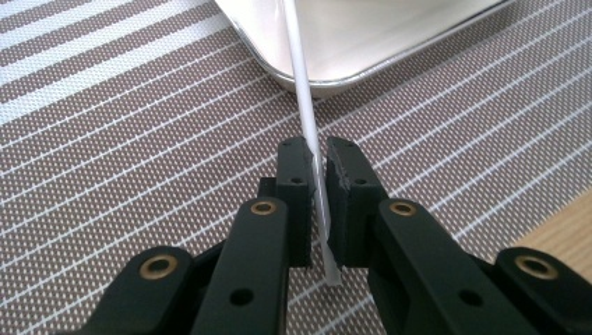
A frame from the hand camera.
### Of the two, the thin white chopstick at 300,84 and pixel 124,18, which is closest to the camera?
thin white chopstick at 300,84

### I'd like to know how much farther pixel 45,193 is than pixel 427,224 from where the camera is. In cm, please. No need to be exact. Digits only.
5

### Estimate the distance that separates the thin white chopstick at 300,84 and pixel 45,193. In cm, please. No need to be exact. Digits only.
11

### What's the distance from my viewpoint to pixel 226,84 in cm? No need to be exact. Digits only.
14

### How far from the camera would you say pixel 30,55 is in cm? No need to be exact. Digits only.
15

